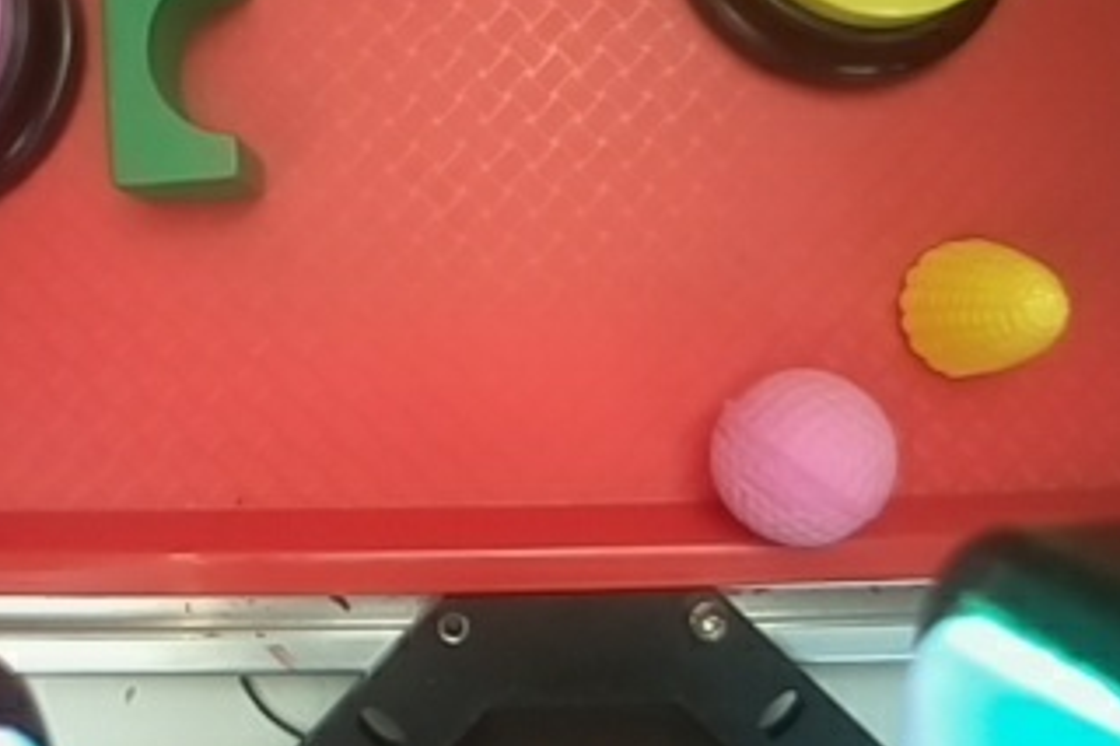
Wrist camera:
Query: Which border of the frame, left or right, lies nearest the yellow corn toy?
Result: right
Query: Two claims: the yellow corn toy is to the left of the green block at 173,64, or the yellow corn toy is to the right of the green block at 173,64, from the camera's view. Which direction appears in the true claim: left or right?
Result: right
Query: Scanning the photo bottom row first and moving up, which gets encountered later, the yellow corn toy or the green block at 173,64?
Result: the green block
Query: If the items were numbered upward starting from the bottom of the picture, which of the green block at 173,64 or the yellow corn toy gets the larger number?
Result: the green block
